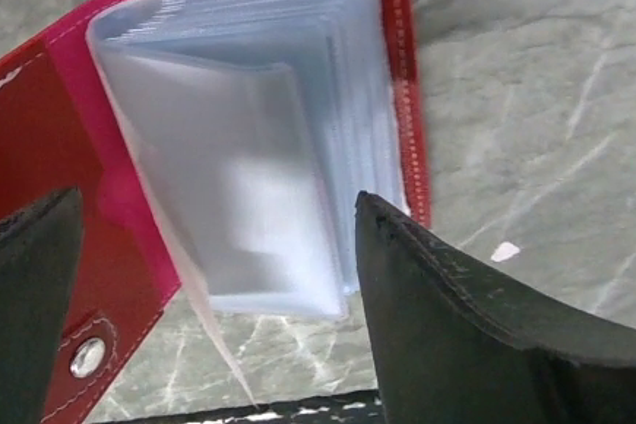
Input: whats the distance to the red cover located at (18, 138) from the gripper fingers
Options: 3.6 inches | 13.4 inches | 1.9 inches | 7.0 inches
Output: 1.9 inches
